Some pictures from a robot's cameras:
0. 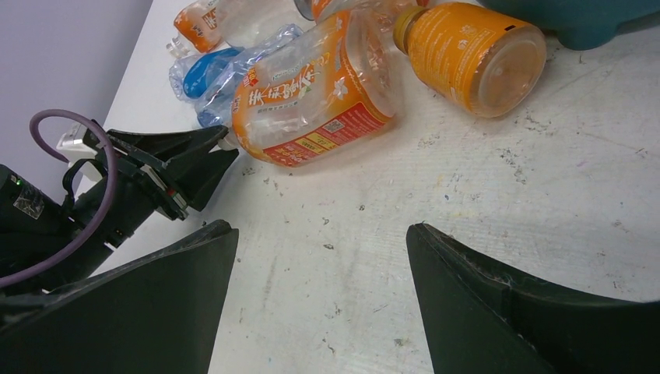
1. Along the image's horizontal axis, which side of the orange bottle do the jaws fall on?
left
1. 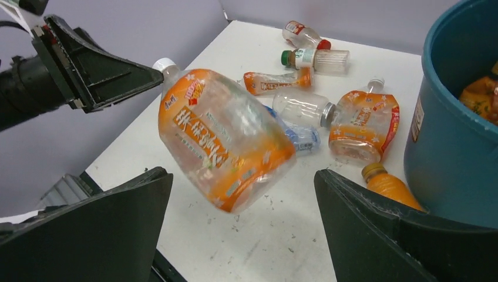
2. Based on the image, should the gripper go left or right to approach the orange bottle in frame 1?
right
